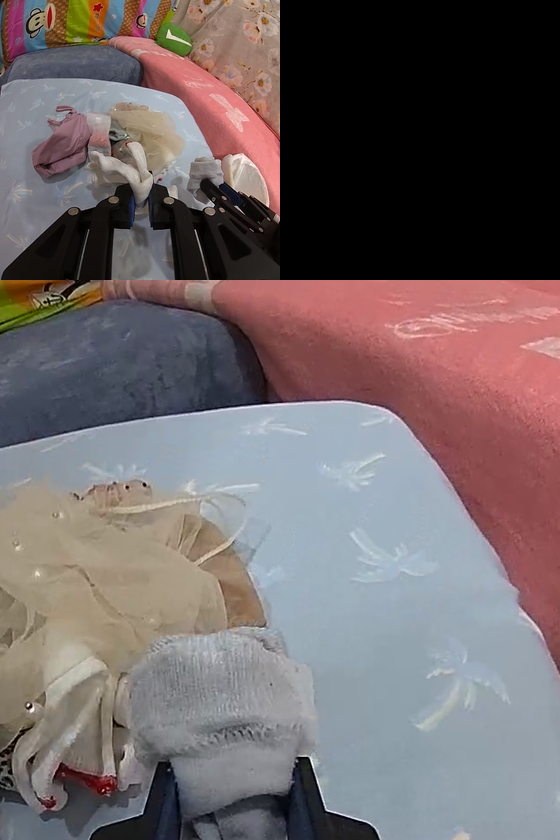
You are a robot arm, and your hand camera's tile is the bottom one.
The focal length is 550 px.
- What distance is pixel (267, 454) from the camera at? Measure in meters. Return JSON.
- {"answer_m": 0.376}
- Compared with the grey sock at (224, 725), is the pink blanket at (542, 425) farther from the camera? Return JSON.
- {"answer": true}
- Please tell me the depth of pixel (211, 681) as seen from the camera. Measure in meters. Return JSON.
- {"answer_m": 0.112}
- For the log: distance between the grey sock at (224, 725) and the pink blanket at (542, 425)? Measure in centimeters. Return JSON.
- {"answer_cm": 35.6}
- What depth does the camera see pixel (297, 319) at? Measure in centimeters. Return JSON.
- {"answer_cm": 57.1}
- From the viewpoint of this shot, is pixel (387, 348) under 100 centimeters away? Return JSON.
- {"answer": true}
